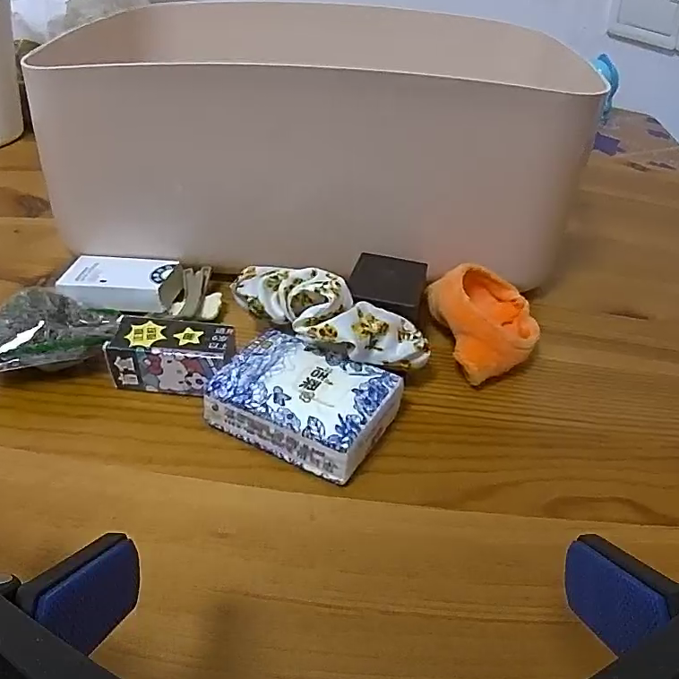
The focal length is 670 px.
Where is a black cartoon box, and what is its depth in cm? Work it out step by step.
Location: (169, 359)
Endpoints: (164, 393), (172, 318)
Size in pixels = sqrt((172 - 164)^2 + (393 - 318)^2) = 75 px
True size ≈ 3.2 cm
Distance from the camera = focal length * true size / size in pixels = 670 * 3.2 / 75 = 28.6 cm
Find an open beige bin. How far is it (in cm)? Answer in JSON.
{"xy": [313, 151], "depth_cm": 28.4}
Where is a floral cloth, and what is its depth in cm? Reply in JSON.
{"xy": [335, 317], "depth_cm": 25.7}
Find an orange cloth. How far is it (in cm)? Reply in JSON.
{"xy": [485, 323], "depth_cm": 28.4}
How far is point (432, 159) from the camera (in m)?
0.285
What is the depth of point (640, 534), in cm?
23.4
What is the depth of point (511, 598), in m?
0.211
